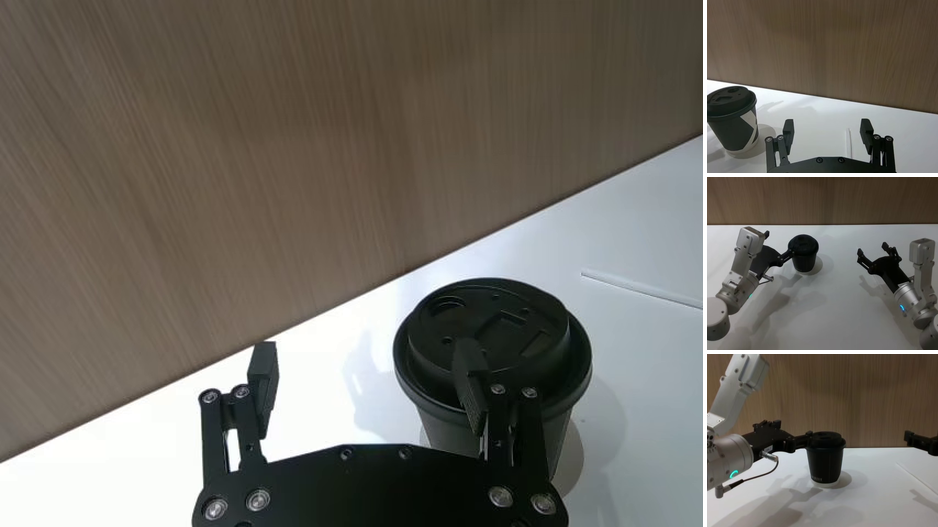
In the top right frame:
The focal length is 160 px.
(1) What is the distance between the camera and pixel <873, 166> (millimetres)?
Solution: 110 millimetres
(2) Camera-to-white straw at <848, 141> range (millimetres)?
Solution: 319 millimetres
(3) depth of pixel <934, 148>
Give it in millimetres.
Solution: 312 millimetres
(4) Is the camera more than 400 millimetres away from pixel <933, 156>? Write 1 for yes and 0 for no.
Solution: 0
(5) Give an estimate of the distance between the white straw at <848, 141> and pixel <933, 156>. Give it in millimetres.
Solution: 155 millimetres
(6) Depth-wise, which is further back, pixel <878, 154> or pixel <794, 103>?
Solution: pixel <794, 103>
(7) the depth at pixel <741, 118> (millimetres)?
Solution: 253 millimetres
